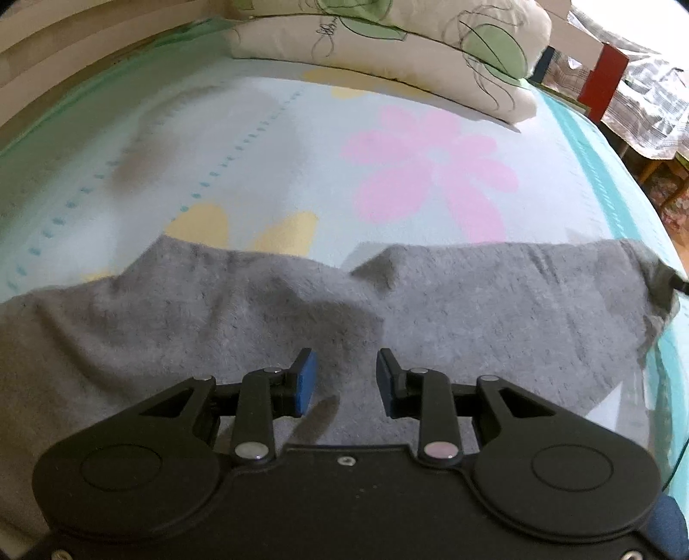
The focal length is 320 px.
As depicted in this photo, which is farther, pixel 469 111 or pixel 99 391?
pixel 469 111

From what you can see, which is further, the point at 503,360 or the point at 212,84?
the point at 212,84

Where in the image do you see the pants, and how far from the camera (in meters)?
[267,318], 0.204 meters

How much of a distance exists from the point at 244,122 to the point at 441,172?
25.5 centimetres

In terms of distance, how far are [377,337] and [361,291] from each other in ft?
0.113

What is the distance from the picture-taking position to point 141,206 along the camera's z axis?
250mm

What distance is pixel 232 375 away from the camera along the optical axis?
18.3 centimetres

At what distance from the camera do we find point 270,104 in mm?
394

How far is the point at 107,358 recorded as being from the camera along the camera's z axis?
6.53 inches

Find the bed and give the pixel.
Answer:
[302,164]

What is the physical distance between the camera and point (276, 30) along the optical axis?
1.526 feet

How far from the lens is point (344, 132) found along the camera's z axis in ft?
1.216

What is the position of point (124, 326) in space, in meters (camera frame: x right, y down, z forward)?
(-0.160, 0.027, 0.180)

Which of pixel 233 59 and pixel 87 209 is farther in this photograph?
pixel 233 59

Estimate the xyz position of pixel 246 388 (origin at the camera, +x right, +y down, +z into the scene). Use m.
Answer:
(-0.032, 0.029, 0.086)

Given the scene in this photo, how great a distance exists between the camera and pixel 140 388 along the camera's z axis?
0.535 feet

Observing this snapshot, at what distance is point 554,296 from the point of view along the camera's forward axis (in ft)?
0.886

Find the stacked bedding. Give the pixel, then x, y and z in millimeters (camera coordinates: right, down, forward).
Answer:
(386,57), at (57, -421, 474)

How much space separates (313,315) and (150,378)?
11.8cm

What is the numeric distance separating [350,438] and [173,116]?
1.484 ft
